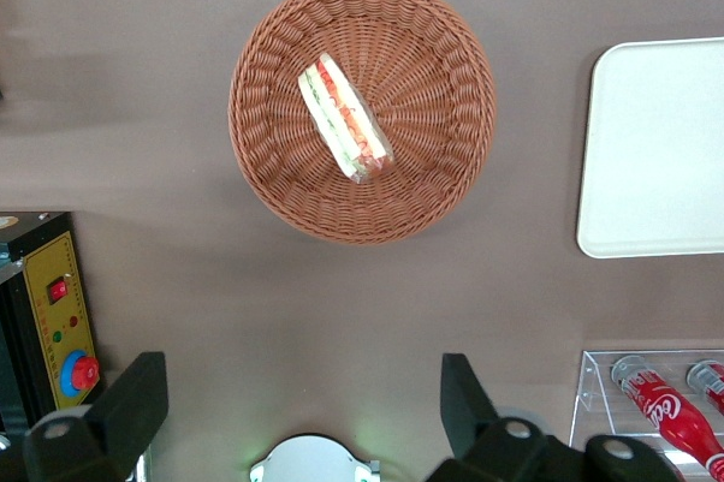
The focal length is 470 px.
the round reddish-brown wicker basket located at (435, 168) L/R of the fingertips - right
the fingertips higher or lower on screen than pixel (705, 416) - higher
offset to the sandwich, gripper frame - right: 0.017 m; up: 0.090 m; forward: 0.325 m
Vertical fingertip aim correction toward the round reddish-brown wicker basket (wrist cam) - up
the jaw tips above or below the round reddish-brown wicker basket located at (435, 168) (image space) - below
